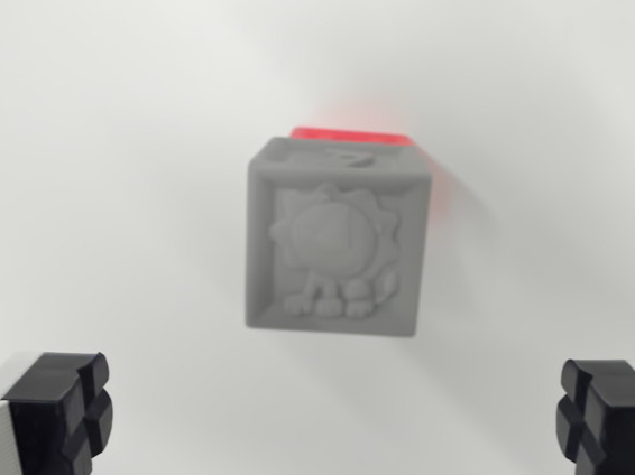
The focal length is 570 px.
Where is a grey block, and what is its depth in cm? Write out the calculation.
Pixel: (339, 208)
Endpoints: (248, 231), (424, 241)
Apparent size = √((424 - 248)² + (241 - 231)²) = 176 px
Actual size ≈ 5.3 cm
Distance from the camera = focal length · actual size / apparent size = 570 · 5.3 / 176 = 17.2 cm
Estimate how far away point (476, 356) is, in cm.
29.9
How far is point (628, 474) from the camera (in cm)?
9.1
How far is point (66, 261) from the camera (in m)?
0.284
